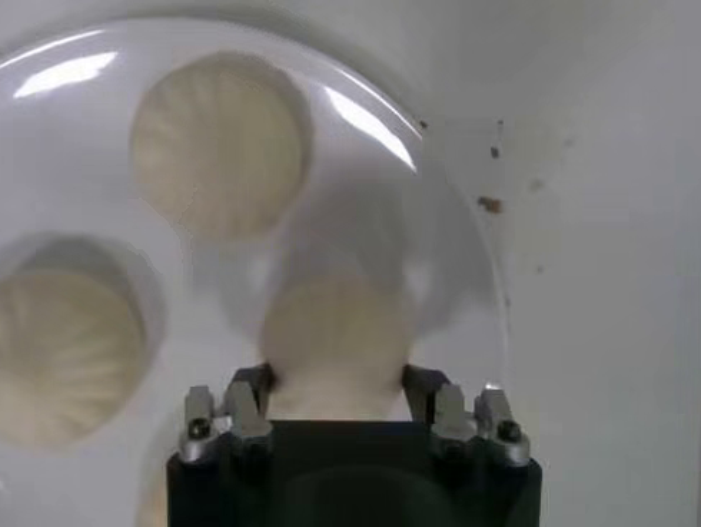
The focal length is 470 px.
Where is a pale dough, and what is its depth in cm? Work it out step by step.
Pixel: (45, 355)
Opposite edges: (45, 271), (45, 447)
Size in pixels = 447 - 271 = 176 px
Actual size ≈ 7.4 cm
Distance = focal length × actual size / size in pixels = 470 × 7.4 / 176 = 19.8 cm
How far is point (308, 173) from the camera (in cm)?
23.9
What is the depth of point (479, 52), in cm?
26.3
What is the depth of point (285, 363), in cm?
23.2
